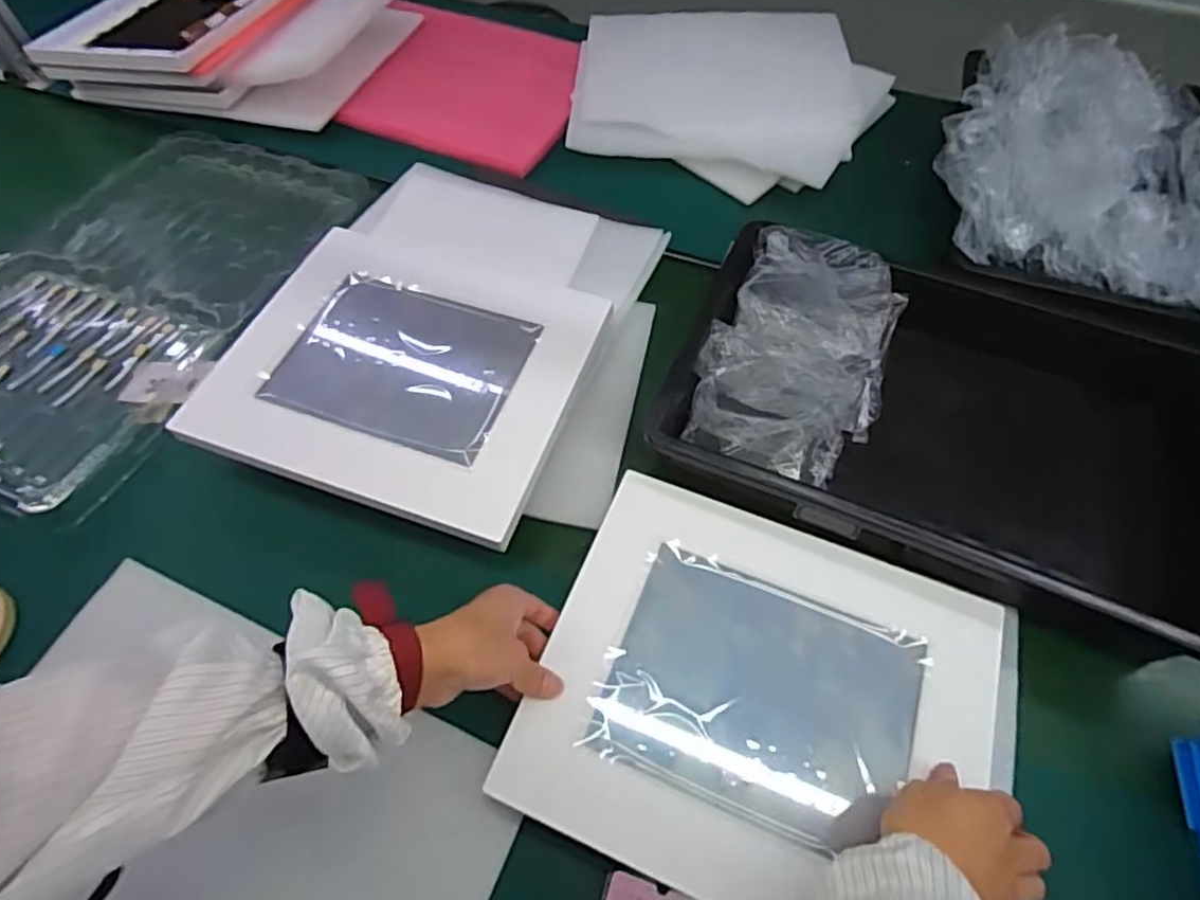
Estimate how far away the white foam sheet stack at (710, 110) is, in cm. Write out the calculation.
Opposite edges: (569, 110), (887, 108)
True span: about 41.0 cm
Apparent span = sqrt((887 - 569)^2 + (110 - 108)^2) = 318 px
Focal length: about 690 px
Distance from the camera = focal length * true span / apparent span = 690 * 41.0 / 318 = 89.0 cm
